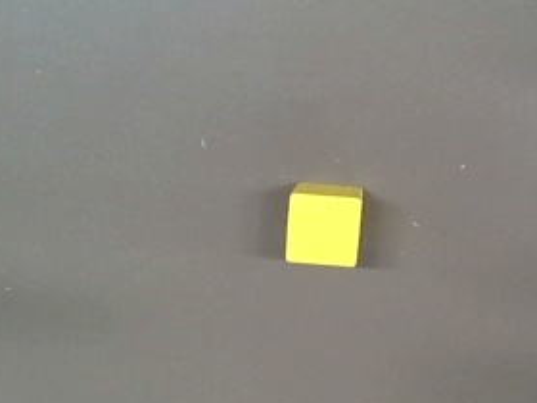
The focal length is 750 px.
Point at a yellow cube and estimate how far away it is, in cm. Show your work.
Pixel: (323, 212)
Endpoints: (289, 221), (359, 227)
Apparent size = √((359 - 289)² + (227 - 221)²) = 70 px
True size ≈ 4.9 cm
Distance = focal length · true size / apparent size = 750 · 4.9 / 70 = 52.5 cm
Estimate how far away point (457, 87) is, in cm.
53.7
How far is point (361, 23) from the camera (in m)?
0.529
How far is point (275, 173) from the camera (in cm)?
55.5
